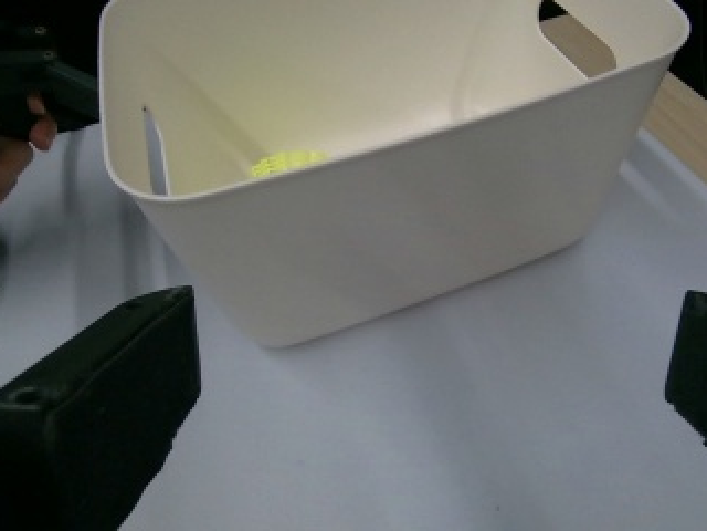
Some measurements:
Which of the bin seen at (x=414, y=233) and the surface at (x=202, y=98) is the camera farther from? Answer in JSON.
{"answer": "surface at (x=202, y=98)"}
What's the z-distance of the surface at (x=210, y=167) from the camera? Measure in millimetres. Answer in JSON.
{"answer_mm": 342}
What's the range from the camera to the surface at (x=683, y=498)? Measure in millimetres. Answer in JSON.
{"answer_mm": 225}
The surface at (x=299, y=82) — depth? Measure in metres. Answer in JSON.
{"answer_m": 0.346}
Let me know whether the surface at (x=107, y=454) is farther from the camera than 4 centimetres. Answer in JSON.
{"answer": true}
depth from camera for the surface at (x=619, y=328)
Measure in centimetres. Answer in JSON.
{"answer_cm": 27.9}
